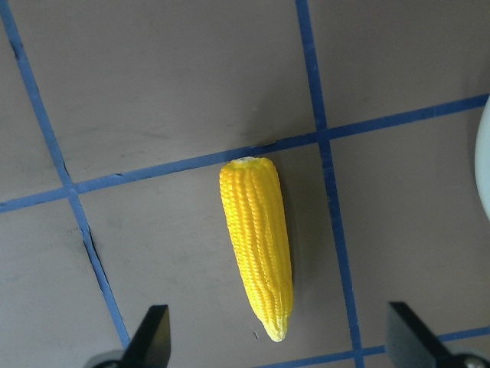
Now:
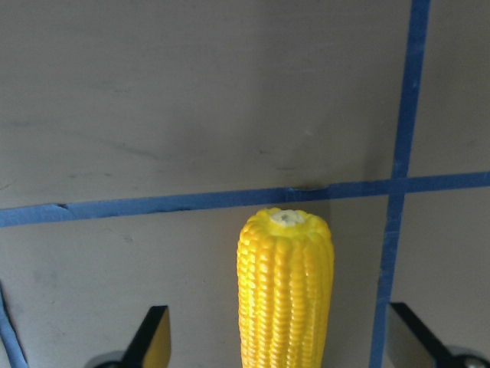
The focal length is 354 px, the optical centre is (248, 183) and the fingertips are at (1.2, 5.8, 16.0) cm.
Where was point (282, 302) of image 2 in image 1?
[245, 207]
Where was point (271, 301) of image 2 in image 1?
[238, 208]
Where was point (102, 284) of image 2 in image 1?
[147, 224]
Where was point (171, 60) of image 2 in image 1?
[167, 80]
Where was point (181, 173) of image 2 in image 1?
[183, 145]
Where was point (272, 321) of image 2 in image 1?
[242, 221]
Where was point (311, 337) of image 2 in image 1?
[269, 231]
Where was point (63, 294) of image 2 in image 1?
[125, 233]
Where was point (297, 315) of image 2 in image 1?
[255, 215]
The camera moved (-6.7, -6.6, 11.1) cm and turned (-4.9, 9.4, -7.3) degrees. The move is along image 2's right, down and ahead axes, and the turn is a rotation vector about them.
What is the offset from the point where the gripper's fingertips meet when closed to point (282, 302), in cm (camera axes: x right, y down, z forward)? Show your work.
Same point in image 1: (245, 207)
Lens distortion: small
Corrected for the turn = (245, 207) rotated by (4.9, -9.4, 7.3) degrees = (185, 173)
Shift in y = 173 - 302 = -129 px
Pixels from centre = 173 - 183 = -10 px
Depth = (focal length × move down - pixels from centre × move ahead) / shift = (354 × (-6.6) - (-10) × 11.1) / (-129) = (-2336.4 - (-111)) / (-129) = -2225.4 / (-129) = 17.3 cm
Right of the camera = (x - centre x) × depth / focal length = (282 - 248) × 17.3 / 354 = 1.7 cm
Down from the camera = (y - centre y) × depth / focal length = (302 - 183) × 17.3 / 354 = 5.8 cm
Offset = (right, down, depth) - fingertips = (1.7, 5.8, 17.3) - (1.2, 5.8, 16.0) = (0.5, 0.0, 1.3) cm
Between the fingers? maybe
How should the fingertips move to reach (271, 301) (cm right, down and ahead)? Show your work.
Same point in image 1: (238, 208)
Lens distortion: small
Corrected for the turn = (238, 208) rotated by (4.9, -9.4, 7.3) degrees = (178, 173)
Shift in y = 173 - 301 = -128 px
Pixels from centre = 173 - 183 = -10 px
Depth = (focal length × move down - pixels from centre × move ahead) / shift = (354 × (-6.6) - (-10) × 11.1) / (-128) = (-2336.4 - (-111)) / (-128) = -2225.4 / (-128) = 17.4 cm
Right of the camera = (x - centre x) × depth / focal length = (271 - 248) × 17.4 / 354 = 1.1 cm
Down from the camera = (y - centre y) × depth / focal length = (301 - 183) × 17.4 / 354 = 5.8 cm
Offset = (right, down, depth) - fingertips = (1.1, 5.8, 17.4) - (1.2, 5.8, 16.0) = (-0.1, 0.0, 1.4) cm
Between the fingers? maybe
